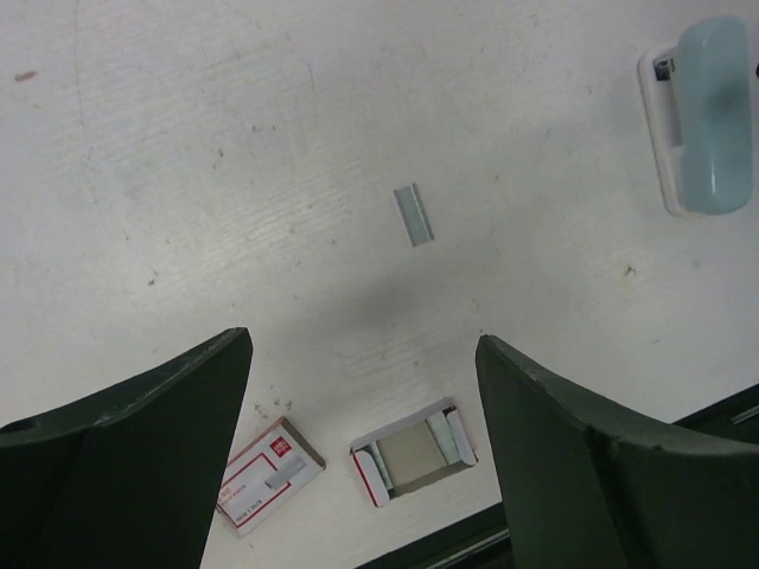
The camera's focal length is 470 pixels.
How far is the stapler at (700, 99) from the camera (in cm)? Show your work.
Physical span: about 10.1 cm
Opposite edges: (689, 28), (719, 213)
Span in pixels = sqrt((719 - 689)^2 + (213 - 28)^2) = 187 px
Depth = focal length * physical span / span in pixels = 470 * 10.1 / 187 = 25.4 cm
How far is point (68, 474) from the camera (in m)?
0.064
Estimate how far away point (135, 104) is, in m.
0.262
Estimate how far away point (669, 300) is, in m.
0.298
